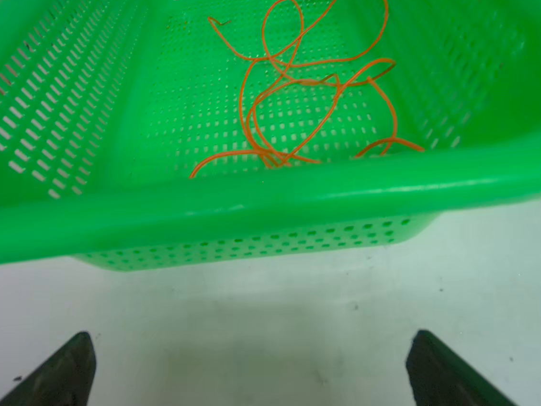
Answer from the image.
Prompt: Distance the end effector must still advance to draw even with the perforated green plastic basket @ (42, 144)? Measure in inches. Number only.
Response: 4.1

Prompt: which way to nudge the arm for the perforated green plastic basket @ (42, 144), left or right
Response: left

